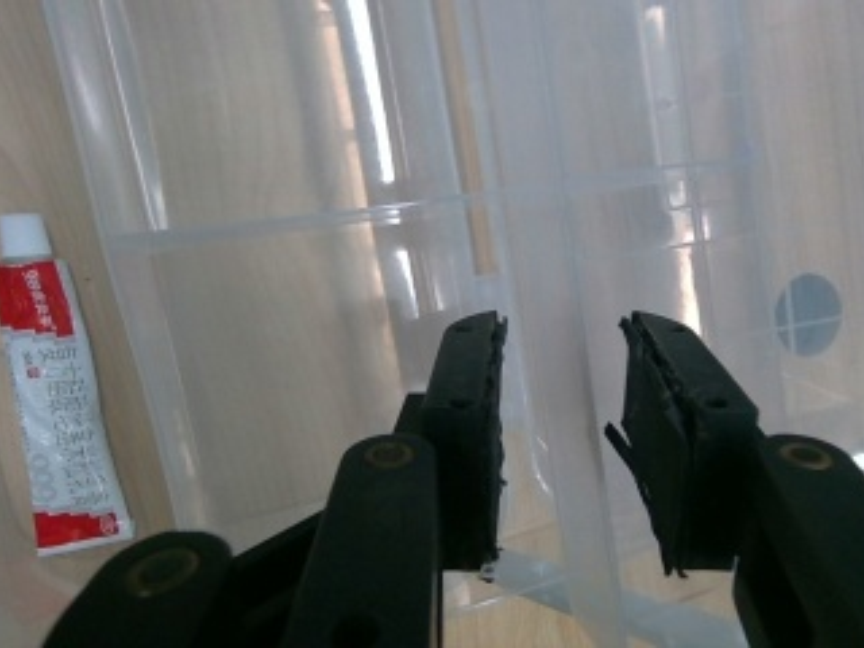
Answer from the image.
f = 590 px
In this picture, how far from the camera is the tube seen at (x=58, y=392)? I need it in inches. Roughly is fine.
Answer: 9 inches or so.
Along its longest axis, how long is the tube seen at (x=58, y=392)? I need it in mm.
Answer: Best guess, 131 millimetres.
